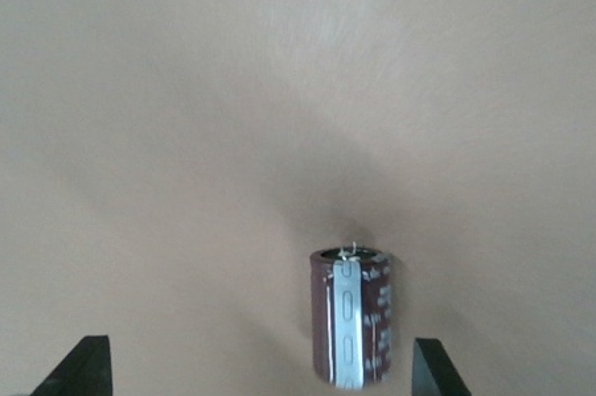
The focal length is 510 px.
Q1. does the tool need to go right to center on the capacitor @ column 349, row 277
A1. Yes

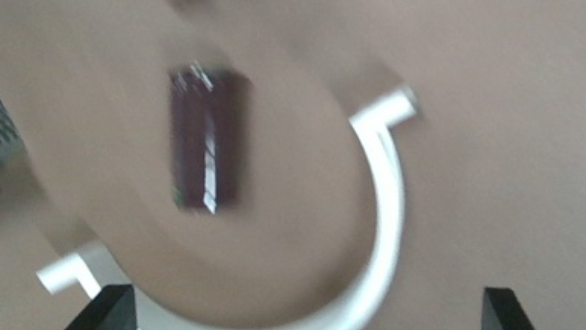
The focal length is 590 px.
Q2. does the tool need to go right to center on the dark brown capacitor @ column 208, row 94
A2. No

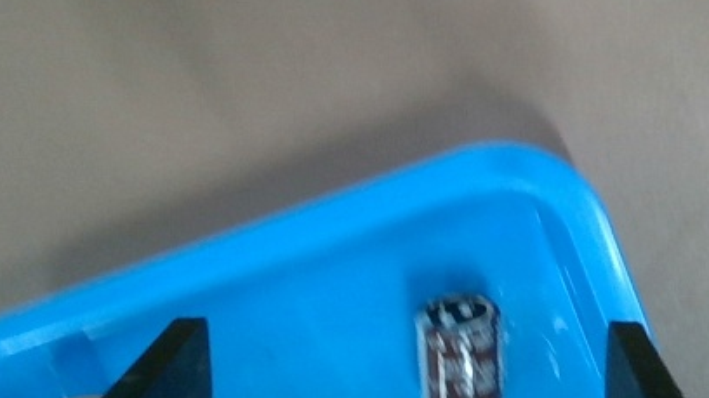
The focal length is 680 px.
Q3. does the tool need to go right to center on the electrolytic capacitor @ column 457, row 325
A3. Yes

